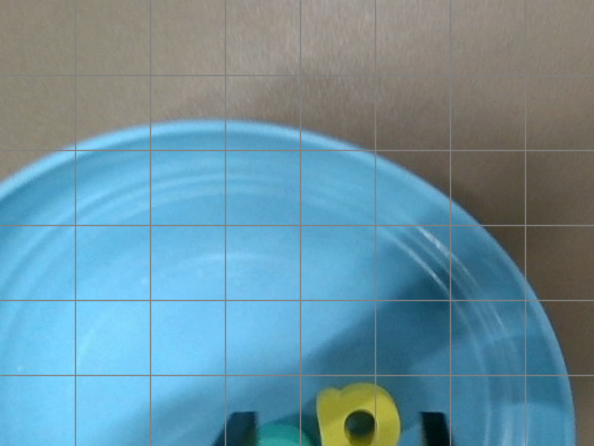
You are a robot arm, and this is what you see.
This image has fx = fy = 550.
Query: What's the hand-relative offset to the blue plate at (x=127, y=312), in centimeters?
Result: left 6.3 centimeters, then up 3.8 centimeters, then forward 0.4 centimeters
